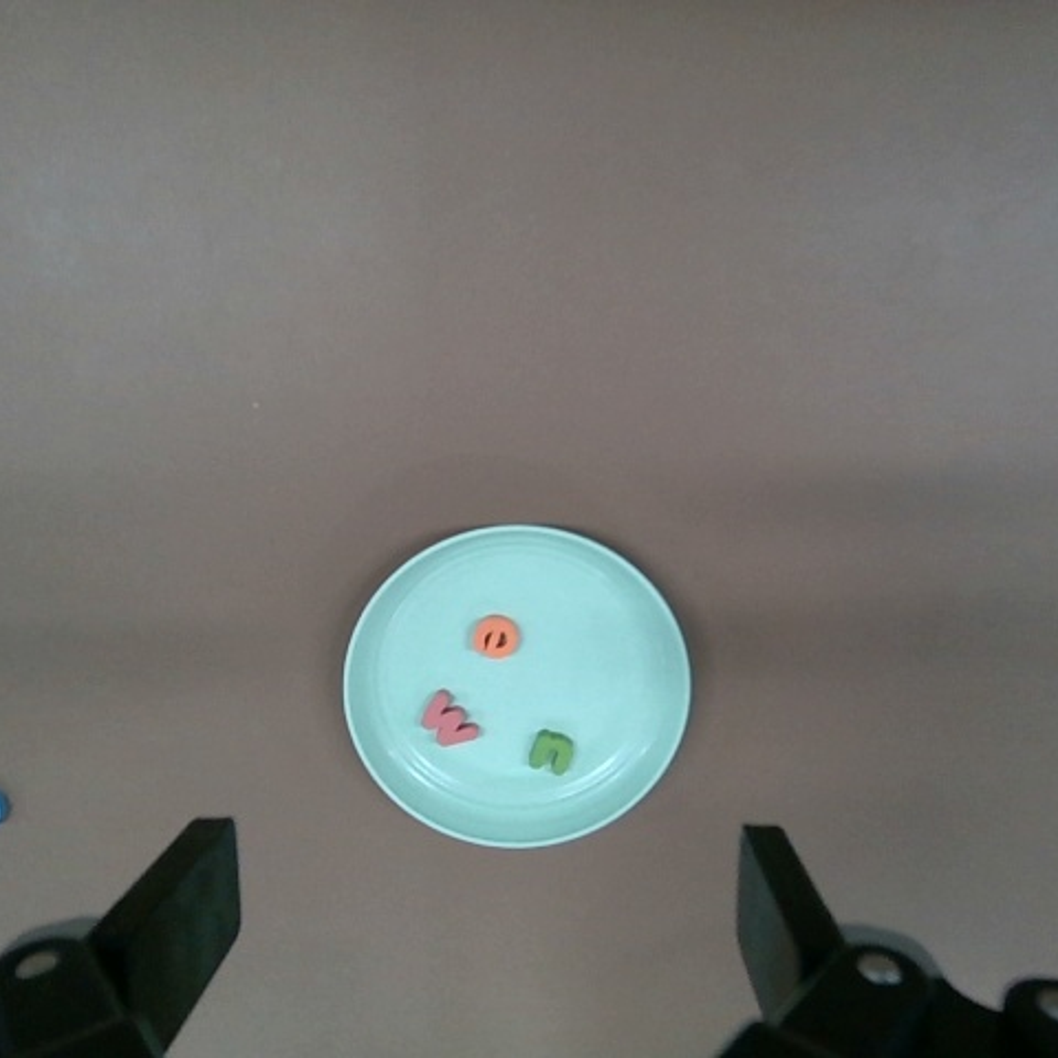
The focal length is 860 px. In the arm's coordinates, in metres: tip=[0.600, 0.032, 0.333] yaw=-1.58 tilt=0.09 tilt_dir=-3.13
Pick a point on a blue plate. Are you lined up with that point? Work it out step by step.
Blue plate: pixel (598, 666)
Spot straight below the gripper: (525, 529)
Gap right in the image ~ 0.041 m
Gap up in the image ~ -0.089 m
Image right, in the arm's axes = (cos(yaw), sin(yaw)) = (cos(-1.58), sin(-1.58)) = (-0.009, -1.000)
Image up, in the arm's axes = (-sin(yaw), cos(yaw)) = (1.000, -0.009)
Move = gap right * image right + gap up * image up = 0.041 * (-0.009, -1.000) + (-0.089) * (1.000, -0.009) = (-0.089, -0.040) m
New position = tip + move = (0.600, 0.032) + (-0.089, -0.040) = (0.511, -0.008) m
Length of the move = sqrt((-0.089)**2 + (-0.040)**2) = 0.098 m
Lined up (within 0.02 m)? 0.098 >= 0.02, so no
